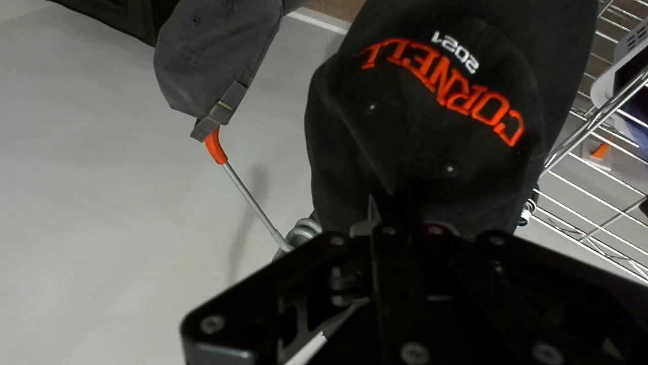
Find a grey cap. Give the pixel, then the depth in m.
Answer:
(217, 55), 0.382 m

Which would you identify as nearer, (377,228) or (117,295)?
(377,228)

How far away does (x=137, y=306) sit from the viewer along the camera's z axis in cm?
63.1

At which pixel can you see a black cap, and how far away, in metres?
[430, 126], 0.166 metres

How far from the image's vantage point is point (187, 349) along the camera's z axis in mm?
79

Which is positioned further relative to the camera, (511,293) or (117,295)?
(117,295)

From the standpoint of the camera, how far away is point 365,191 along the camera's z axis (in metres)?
0.179

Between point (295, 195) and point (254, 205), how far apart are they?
337 mm

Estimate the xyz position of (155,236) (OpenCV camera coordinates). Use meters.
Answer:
(-0.333, 0.104, 0.722)

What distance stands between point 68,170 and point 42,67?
1.383ft

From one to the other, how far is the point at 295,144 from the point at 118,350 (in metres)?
0.572

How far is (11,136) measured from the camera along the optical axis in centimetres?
83.5

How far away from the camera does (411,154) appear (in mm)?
166

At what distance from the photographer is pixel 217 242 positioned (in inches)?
28.82

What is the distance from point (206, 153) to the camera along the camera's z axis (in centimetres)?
88.4

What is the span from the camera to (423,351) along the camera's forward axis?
0.069 m

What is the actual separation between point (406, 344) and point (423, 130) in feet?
0.372

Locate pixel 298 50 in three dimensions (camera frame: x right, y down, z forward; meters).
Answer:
(-0.095, -0.450, 1.264)
